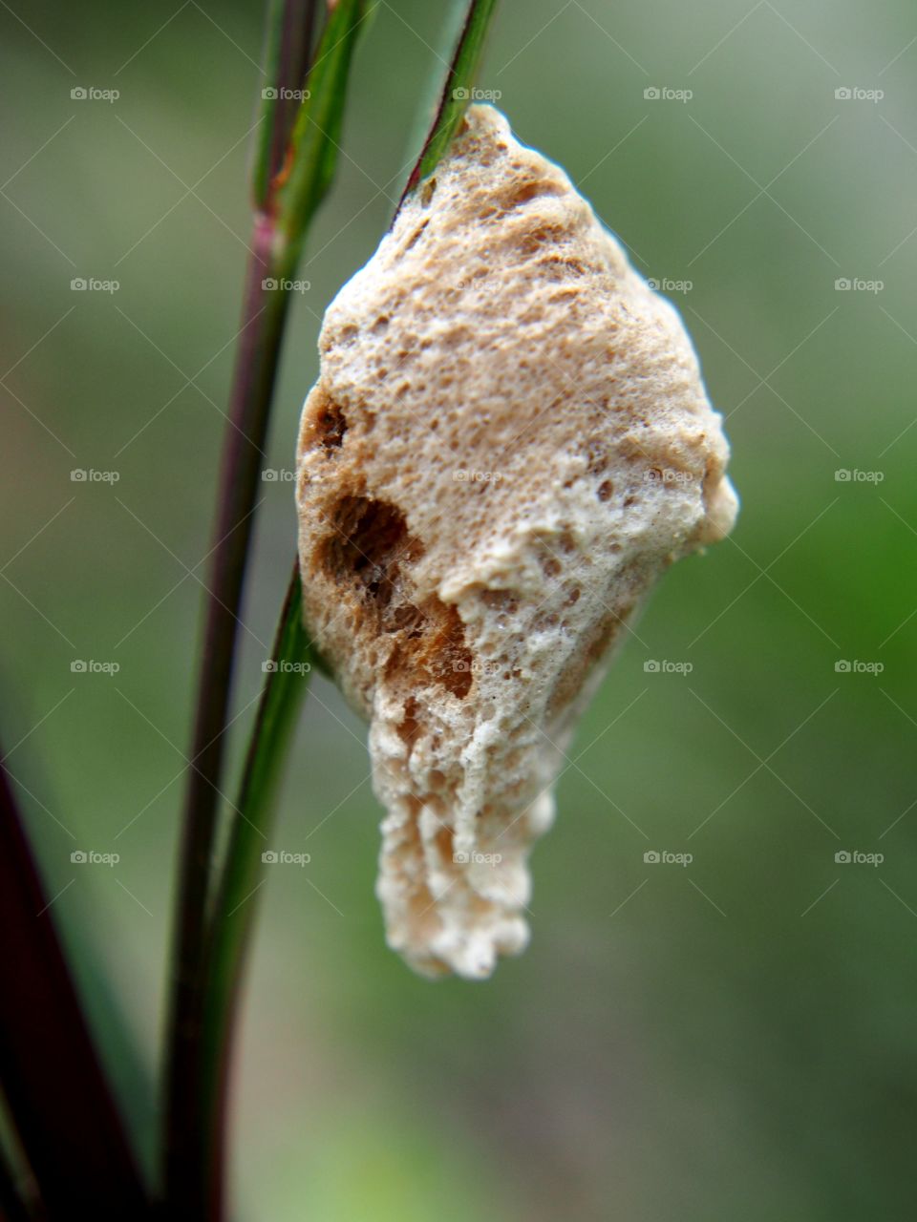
Operator: Camera-to-grass blade at (247, 865) range? Report lengths in cm. Round it. Answer in JSON.
Robot: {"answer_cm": 4}
Operator: Estimate the distance that separates the thin stem at (218, 684) and pixel (398, 431). Report lengths in cm. Round it. Answer in JSON.
Robot: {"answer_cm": 1}
Operator: How far is pixel (398, 431) from me, looking through this camera? Report lengths in cm. Round it. Answer in JSON.
Robot: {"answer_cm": 3}
Operator: distance camera the thin stem at (218, 684)
Report lengths in cm. Round it. Answer in JSON.
Robot: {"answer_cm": 4}
Operator: What distance separates the praying mantis egg case at (493, 516) from the camera? Report lengths in cm. Round it. Answer in JSON.
Robot: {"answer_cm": 3}
